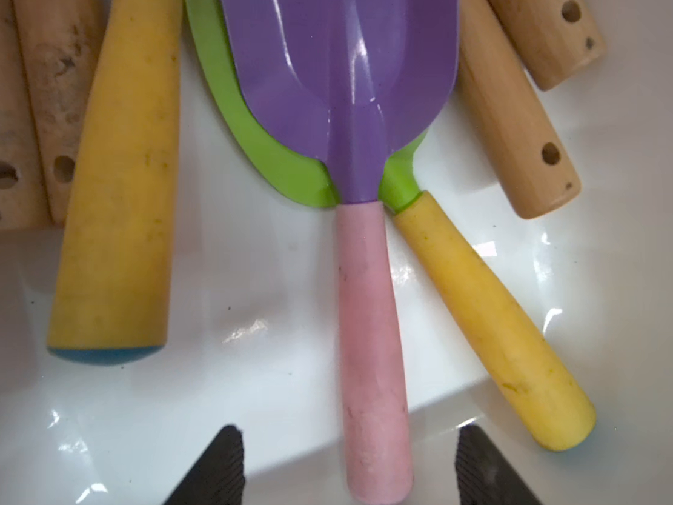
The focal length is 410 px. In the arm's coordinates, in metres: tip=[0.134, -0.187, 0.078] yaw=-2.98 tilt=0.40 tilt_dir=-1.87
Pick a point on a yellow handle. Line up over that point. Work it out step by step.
Yellow handle: pixel (534, 380)
Going straight down, the gripper lands at: (317, 341)
Error right in the image ≈ 0.072 m
Error up in the image ≈ -0.006 m
Image right, in the arm's axes = (cos(yaw), sin(yaw)) = (cos(-2.98), sin(-2.98)) = (-0.987, -0.161)
Image up, in the arm's axes = (-sin(yaw), cos(yaw)) = (0.161, -0.987)
Move = error right · image right + error up · image up = 0.072 · (-0.987, -0.161) + (-0.006) · (0.161, -0.987) = (-0.072, -0.006) m
New position = tip + move = (0.134, -0.187) + (-0.072, -0.006) = (0.062, -0.193) m
Length of the move = √((-0.072)² + (-0.006)²) = 0.072 m
Lined up before moving (within 0.02 m)? 0.072 ≥ 0.02, so no
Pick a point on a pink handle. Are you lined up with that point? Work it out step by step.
Pink handle: pixel (376, 430)
Going straight down, the gripper lands at: (317, 341)
Error right in the image ≈ 0.017 m
Error up in the image ≈ -0.020 m
Image right, in the arm's axes = (cos(yaw), sin(yaw)) = (cos(-2.98), sin(-2.98)) = (-0.987, -0.161)
Image up, in the arm's axes = (-sin(yaw), cos(yaw)) = (0.161, -0.987)
Move = error right · image right + error up · image up = 0.017 · (-0.987, -0.161) + (-0.020) · (0.161, -0.987) = (-0.020, 0.017) m
New position = tip + move = (0.134, -0.187) + (-0.020, 0.017) = (0.114, -0.170) m
Length of the move = √((-0.020)² + 0.017²) = 0.026 m
Lined up (within 0.02 m)? 0.026 ≥ 0.02, so no
